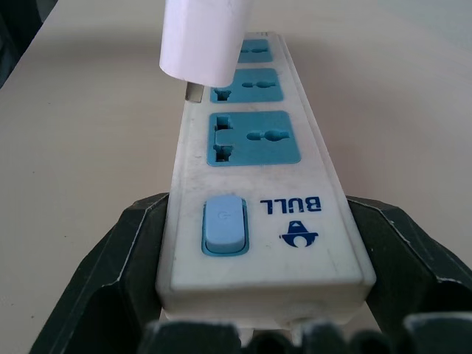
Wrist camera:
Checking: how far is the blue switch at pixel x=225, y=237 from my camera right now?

7.4 cm

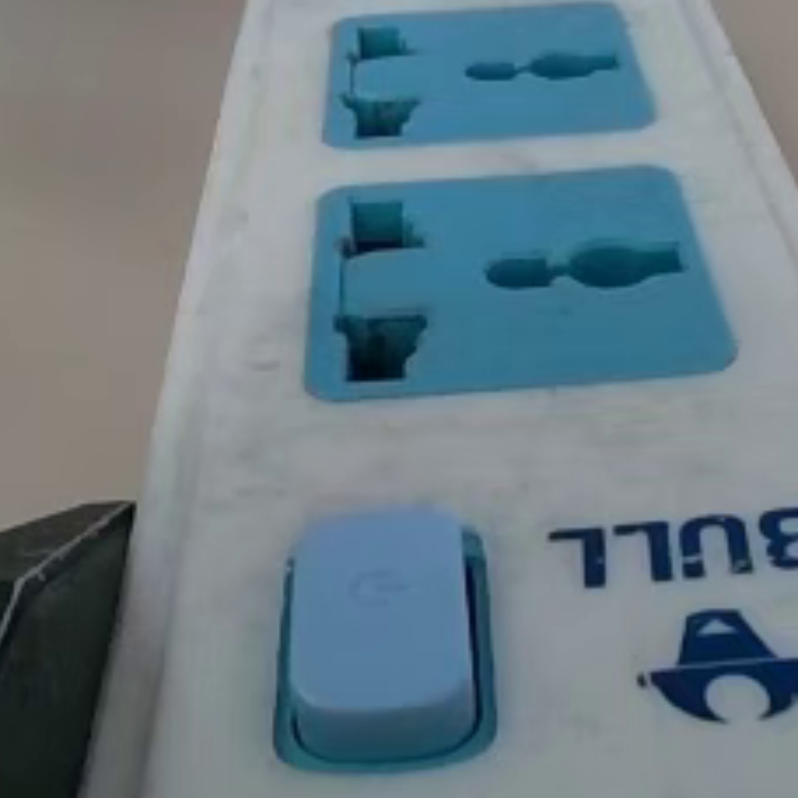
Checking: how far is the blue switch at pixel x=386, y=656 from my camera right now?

7.6 cm

